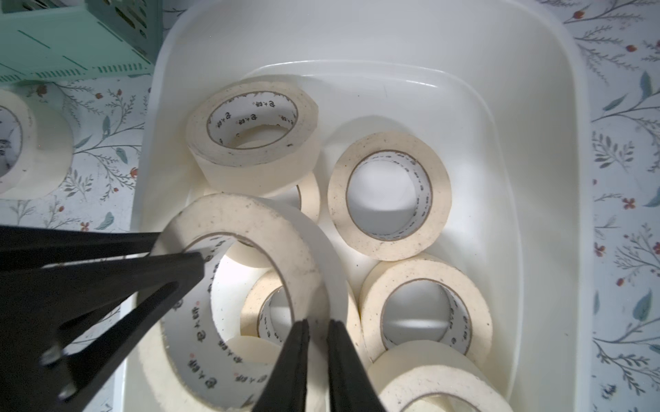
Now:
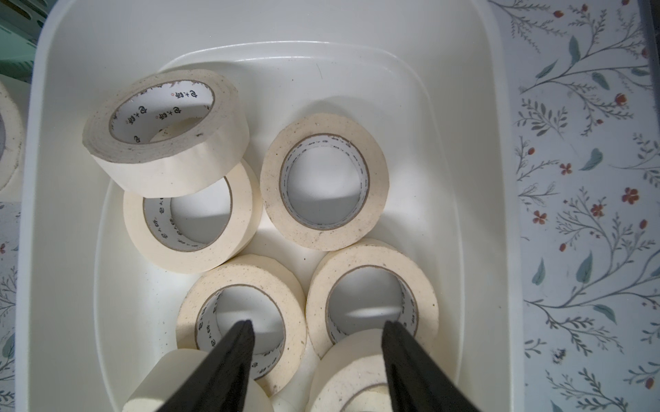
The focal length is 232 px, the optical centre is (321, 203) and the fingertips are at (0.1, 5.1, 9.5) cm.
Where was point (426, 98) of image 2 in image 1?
[490, 123]
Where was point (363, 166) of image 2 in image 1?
[425, 183]
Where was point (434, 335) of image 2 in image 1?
[486, 354]
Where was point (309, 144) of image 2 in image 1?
[373, 157]
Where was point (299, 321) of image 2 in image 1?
[355, 324]
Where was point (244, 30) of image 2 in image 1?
[321, 49]
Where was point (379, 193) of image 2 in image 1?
[441, 210]
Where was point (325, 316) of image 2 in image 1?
[380, 322]
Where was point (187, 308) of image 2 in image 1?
[252, 299]
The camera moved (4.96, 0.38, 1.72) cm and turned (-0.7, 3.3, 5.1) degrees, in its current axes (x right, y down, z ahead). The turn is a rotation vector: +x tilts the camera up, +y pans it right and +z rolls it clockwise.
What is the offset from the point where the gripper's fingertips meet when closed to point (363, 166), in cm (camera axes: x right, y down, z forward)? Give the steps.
Same point in image 1: (425, 183)
Lens distortion: small
Without the rotation = (425, 183) rotated by (0.7, -3.3, -5.1) degrees = (407, 172)
Disparity in x = 407 − 363 = 44 px
Pixels from centre = 407 − 321 = 86 px
Depth = (focal length × move right − pixels from centre × move ahead) / disparity = (232 × 4.96 − 86 × 1.72) / 44 = (1150.72 − 147.92) / 44 = 1002.8 / 44 = 22.8 cm
Right of the camera ≈ 4.1 cm
Down from the camera ≈ -3.4 cm
From the fingertips = (right, down, depth) − fingertips = (4.1, -3.4, 22.8) − (0.1, 5.1, 9.5) = (4.0, -8.5, 13.3) cm
Between the fingers? no
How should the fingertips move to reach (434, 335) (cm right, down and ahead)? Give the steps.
Same point in image 1: (486, 354)
Lens distortion: small
Without the rotation = (486, 354) rotated by (0.7, -3.3, -5.1) degrees = (477, 330)
Disparity in x = 477 − 434 = 43 px
Pixels from centre = 477 − 321 = 156 px
Depth = (focal length × move right − pixels from centre × move ahead) / disparity = (232 × 4.96 − 156 × 1.72) / 43 = (1150.72 − 268.32) / 43 = 882.4 / 43 = 20.5 cm
Right of the camera ≈ 10.0 cm
Down from the camera ≈ 11.0 cm
From the fingertips = (right, down, depth) − fingertips = (10.0, 11.0, 20.5) − (0.1, 5.1, 9.5) = (9.9, 5.9, 11.0) cm
Between the fingers? no
